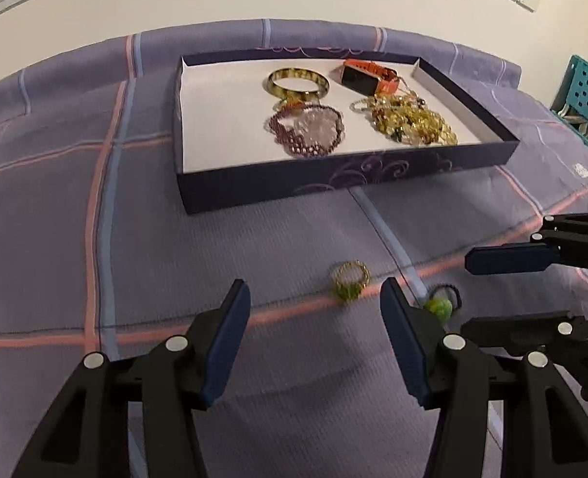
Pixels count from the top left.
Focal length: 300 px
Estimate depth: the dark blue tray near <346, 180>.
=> Approximately 7.3 in.
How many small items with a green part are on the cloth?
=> Two
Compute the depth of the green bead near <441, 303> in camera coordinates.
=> That's 5.5 in.
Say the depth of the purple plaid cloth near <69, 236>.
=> 5.7 in, roughly.
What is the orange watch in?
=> A dark tray with a white inside
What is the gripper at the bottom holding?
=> Nothing
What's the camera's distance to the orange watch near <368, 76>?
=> That's 10.2 in.
